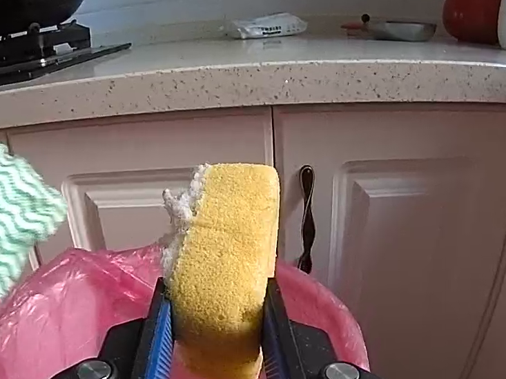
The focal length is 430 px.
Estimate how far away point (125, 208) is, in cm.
46.7
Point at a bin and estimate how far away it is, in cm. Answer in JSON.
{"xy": [339, 319], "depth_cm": 24.4}
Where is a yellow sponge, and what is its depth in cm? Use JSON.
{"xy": [225, 264], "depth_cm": 11.6}
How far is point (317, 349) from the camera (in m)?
0.087
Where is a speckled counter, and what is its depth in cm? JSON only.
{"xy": [280, 71], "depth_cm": 36.7}
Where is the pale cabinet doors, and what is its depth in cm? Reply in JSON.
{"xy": [411, 202], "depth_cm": 43.5}
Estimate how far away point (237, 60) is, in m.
0.401
